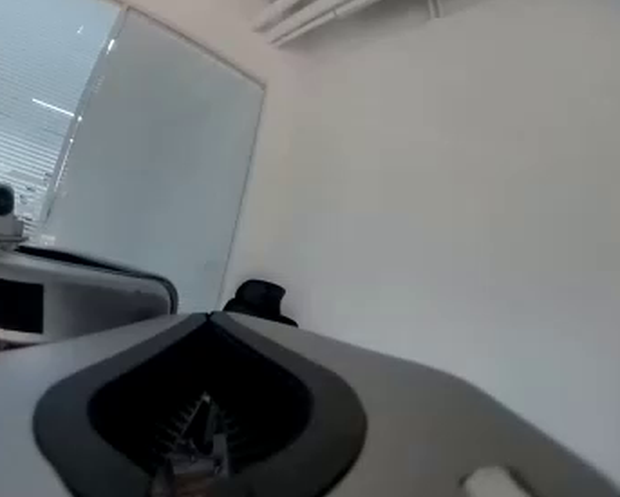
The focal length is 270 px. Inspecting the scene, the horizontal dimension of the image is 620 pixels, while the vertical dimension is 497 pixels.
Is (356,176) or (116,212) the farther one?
(356,176)

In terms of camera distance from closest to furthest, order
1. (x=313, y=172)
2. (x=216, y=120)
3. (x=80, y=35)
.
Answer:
(x=80, y=35)
(x=216, y=120)
(x=313, y=172)

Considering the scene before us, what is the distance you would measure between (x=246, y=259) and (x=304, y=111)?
1252mm

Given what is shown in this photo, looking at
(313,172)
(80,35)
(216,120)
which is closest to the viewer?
(80,35)

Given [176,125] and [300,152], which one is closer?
[176,125]

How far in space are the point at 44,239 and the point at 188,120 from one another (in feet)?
3.617

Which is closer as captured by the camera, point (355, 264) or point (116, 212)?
point (116, 212)

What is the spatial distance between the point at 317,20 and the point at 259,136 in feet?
3.177

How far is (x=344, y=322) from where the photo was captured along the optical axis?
166.3 cm

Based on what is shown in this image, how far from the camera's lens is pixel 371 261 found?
5.308 feet

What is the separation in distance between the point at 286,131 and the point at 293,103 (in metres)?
0.266

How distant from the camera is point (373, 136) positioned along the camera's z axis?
168.6cm

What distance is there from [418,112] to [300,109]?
0.964 m

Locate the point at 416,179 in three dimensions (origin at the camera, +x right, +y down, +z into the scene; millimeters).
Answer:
(588, -345, 1506)

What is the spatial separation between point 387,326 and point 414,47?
164.6cm

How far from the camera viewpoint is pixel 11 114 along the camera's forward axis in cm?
66.5

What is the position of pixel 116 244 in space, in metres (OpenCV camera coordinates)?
(-1.022, 0.025, 1.236)

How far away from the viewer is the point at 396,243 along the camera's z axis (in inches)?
60.92

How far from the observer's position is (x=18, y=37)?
55.7 cm

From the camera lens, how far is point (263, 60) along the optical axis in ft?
5.872

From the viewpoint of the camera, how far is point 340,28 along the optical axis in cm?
189.2

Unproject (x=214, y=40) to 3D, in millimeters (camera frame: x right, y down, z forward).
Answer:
(-567, -1423, 1446)

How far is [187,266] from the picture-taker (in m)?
1.604
